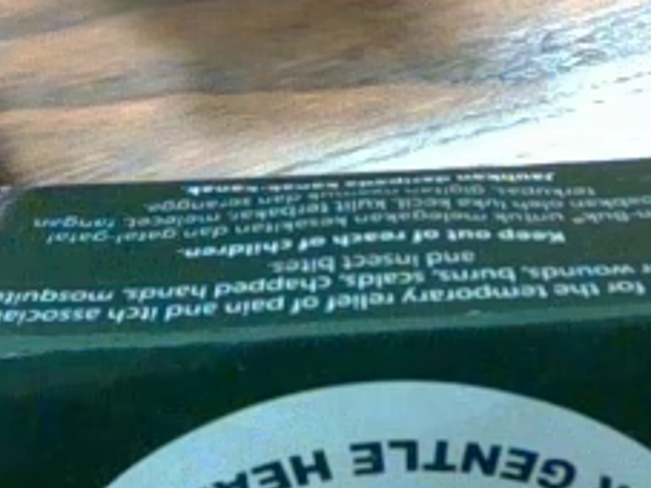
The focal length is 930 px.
<question>Depth of the spot at pixel x=93, y=219 from the viewer, in meters?</question>
<answer>0.073 m</answer>
<question>What's the z-distance of the spot at pixel x=531, y=136 from the camera, in meters?</question>
<answer>0.151 m</answer>
<question>How much is the distance from the spot at pixel x=531, y=136 to the spot at pixel x=626, y=4, in meters?</question>
<answer>0.025 m</answer>
<question>How much distance separates the camera from the spot at pixel x=494, y=99, in meters?</question>
<answer>0.149 m</answer>
